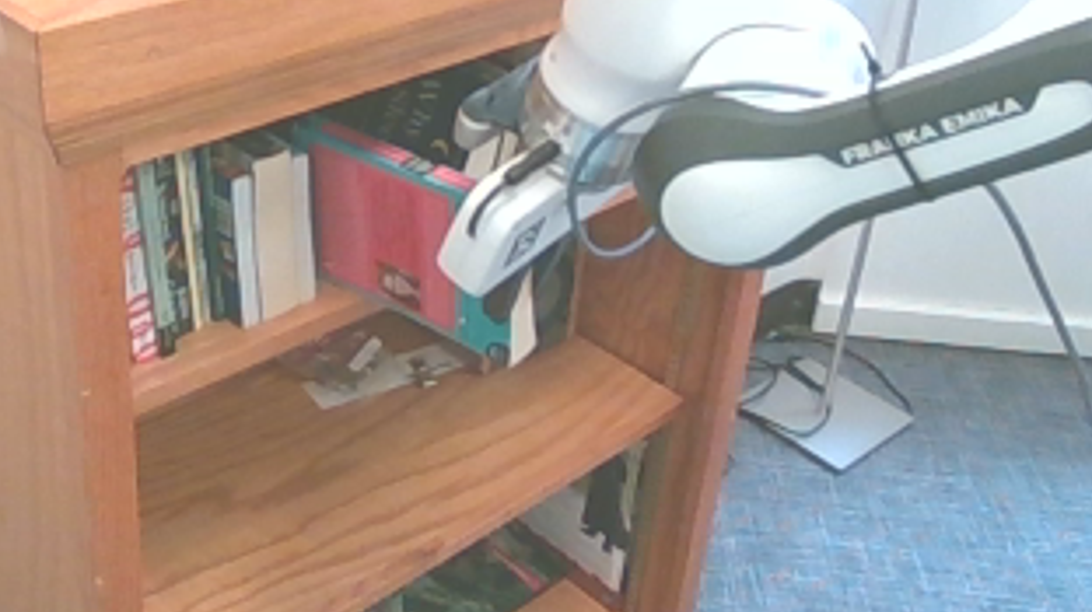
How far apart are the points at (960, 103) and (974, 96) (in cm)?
0.7
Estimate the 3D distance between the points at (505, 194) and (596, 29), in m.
0.111
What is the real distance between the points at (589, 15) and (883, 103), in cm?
18.0
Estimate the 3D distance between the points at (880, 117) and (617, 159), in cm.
20.0
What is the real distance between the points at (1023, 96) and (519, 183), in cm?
28.4
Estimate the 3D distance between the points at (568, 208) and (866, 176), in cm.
24.3
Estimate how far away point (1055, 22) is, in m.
0.624
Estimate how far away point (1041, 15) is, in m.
0.631
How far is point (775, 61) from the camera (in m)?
0.735
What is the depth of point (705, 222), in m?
0.711
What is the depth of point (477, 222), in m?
0.829
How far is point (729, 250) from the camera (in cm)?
71.7
